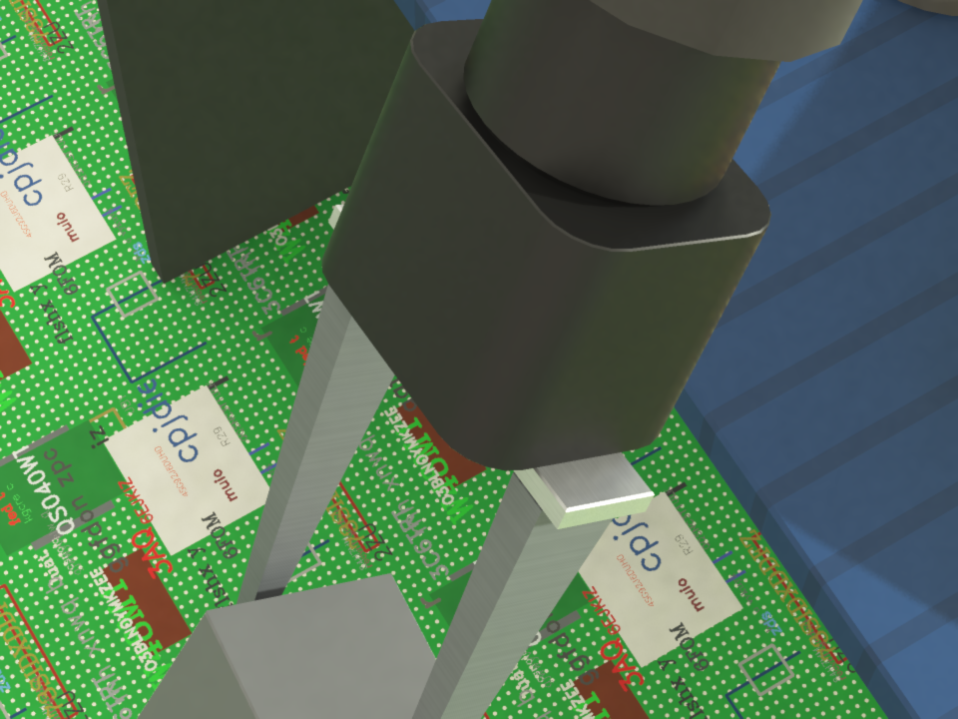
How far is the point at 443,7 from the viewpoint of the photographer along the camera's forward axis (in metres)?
1.172

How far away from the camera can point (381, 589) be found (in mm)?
679

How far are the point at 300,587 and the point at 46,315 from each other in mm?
297

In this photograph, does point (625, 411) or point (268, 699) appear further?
point (268, 699)

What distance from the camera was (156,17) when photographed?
1.815 metres

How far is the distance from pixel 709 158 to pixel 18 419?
5.258 ft

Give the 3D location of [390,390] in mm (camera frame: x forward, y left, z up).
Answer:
(2107, 67, -24)

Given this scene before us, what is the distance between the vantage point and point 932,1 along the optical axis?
1163 millimetres

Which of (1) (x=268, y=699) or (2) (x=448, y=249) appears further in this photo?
(1) (x=268, y=699)

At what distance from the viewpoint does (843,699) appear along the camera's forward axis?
79.21 inches

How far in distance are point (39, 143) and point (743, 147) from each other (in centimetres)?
114.1

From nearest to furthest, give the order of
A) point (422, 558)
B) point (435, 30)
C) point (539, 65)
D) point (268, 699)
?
1. point (539, 65)
2. point (435, 30)
3. point (268, 699)
4. point (422, 558)

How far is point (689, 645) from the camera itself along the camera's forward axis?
2.027 metres

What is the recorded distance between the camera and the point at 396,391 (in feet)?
6.911

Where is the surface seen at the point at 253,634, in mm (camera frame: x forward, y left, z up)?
(654, 53, -65)

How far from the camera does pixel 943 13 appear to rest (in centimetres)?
116.9

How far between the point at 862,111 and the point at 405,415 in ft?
3.211

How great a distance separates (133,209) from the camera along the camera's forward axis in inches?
85.31

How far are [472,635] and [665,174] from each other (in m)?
0.120

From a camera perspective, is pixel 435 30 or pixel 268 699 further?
pixel 268 699

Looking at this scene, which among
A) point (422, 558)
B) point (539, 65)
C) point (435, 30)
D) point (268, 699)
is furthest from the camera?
point (422, 558)

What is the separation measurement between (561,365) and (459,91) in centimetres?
5.8

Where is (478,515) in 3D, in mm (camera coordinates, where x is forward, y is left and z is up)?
(2066, 0, -116)
